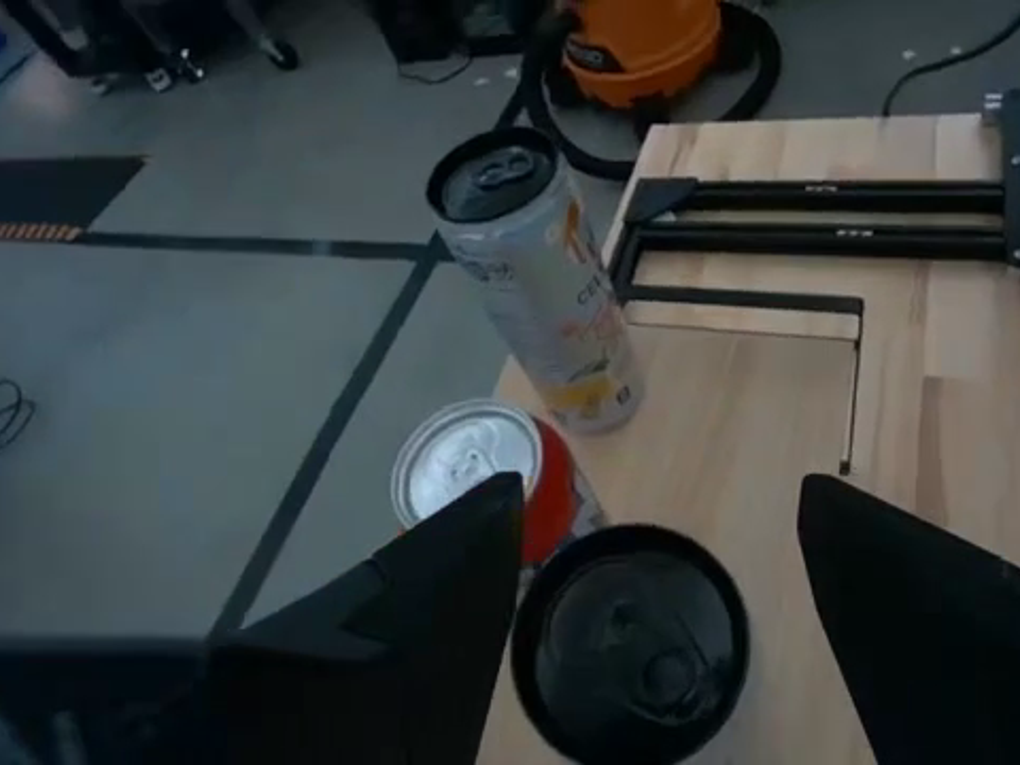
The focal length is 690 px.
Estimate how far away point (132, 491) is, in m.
1.832
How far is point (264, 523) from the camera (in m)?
1.662
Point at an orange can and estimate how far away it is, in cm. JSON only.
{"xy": [481, 438], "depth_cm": 23.6}
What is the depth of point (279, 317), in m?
2.114
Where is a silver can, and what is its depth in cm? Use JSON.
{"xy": [519, 236], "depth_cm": 25.5}
